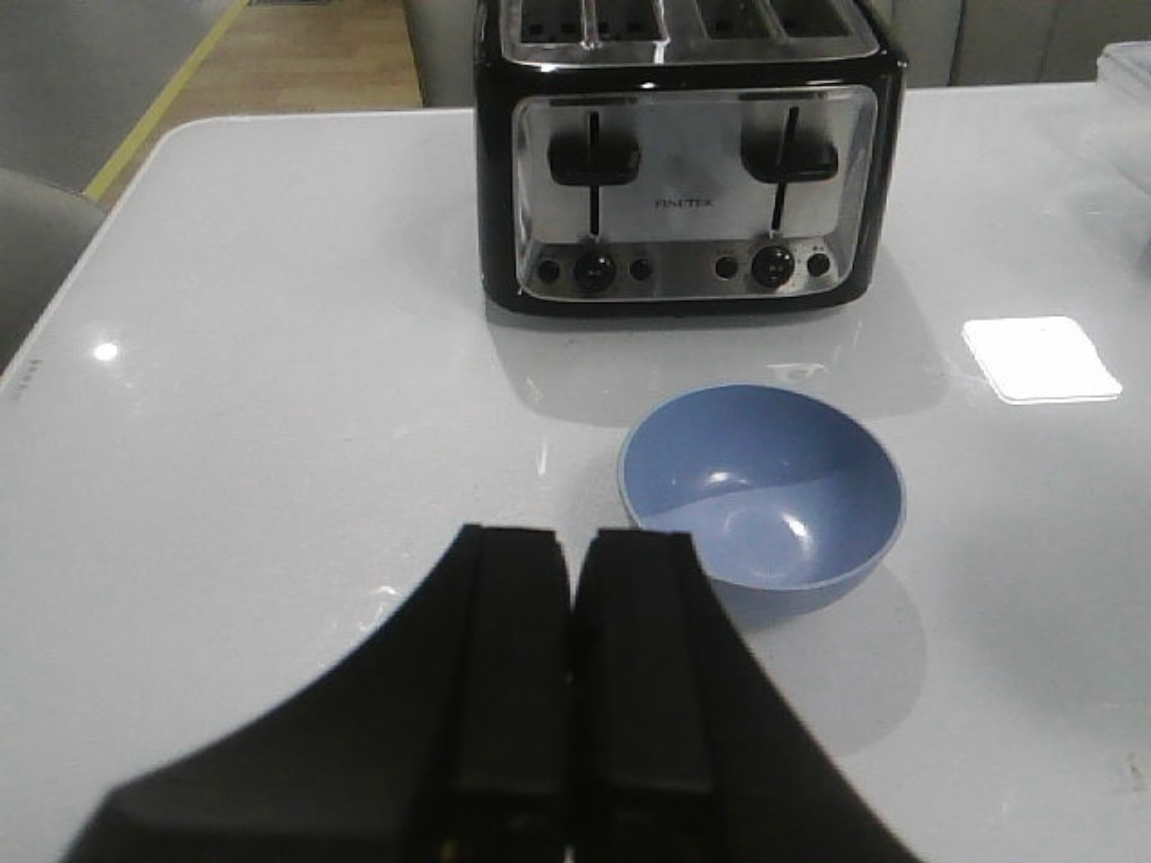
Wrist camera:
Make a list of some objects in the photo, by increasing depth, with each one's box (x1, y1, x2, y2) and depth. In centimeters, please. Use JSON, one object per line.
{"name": "blue bowl", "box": [619, 385, 905, 613], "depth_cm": 48.0}
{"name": "black silver toaster", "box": [475, 0, 906, 315], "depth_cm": 52.0}

